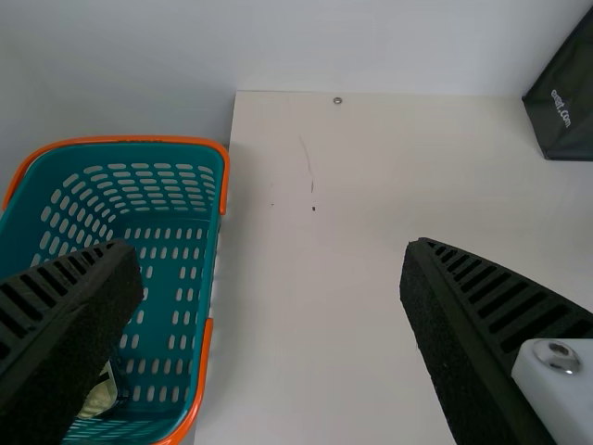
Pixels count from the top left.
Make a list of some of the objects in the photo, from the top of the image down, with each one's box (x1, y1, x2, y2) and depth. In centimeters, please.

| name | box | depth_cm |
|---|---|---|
| black fabric bag | [523, 9, 593, 160] | 51.4 |
| teal plastic basket | [0, 136, 229, 444] | 60.5 |

